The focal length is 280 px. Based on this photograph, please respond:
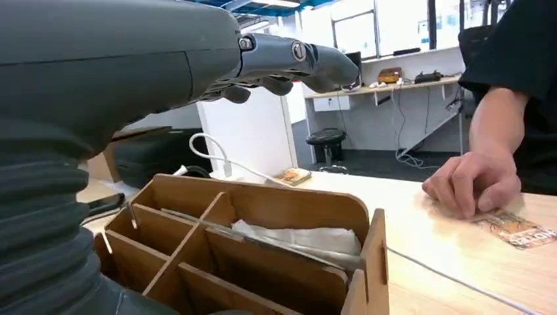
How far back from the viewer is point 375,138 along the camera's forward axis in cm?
227.4

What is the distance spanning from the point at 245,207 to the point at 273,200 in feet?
0.083

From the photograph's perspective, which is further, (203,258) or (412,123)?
(412,123)

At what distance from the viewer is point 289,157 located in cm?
56.4

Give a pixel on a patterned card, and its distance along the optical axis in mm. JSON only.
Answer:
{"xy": [518, 228], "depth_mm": 287}

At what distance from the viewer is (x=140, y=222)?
0.227 metres

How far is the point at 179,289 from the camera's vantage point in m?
0.158

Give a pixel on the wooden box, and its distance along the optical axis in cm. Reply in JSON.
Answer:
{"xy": [262, 249], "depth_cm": 14.2}

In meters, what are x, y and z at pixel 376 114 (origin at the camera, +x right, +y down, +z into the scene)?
(0.725, -0.346, 2.193)

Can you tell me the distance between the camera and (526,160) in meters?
0.527

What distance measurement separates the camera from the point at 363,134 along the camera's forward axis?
91.47 inches

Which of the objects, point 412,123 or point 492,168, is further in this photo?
point 412,123

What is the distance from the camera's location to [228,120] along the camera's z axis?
45.9 centimetres

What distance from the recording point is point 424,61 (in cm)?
194.9

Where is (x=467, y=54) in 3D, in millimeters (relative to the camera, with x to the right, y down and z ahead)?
(411, -233, 621)

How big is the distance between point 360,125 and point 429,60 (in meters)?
0.667

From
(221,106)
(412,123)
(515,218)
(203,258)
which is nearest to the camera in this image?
(203,258)

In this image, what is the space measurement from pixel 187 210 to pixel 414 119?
212.7cm

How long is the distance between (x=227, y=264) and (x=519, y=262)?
25.4 centimetres
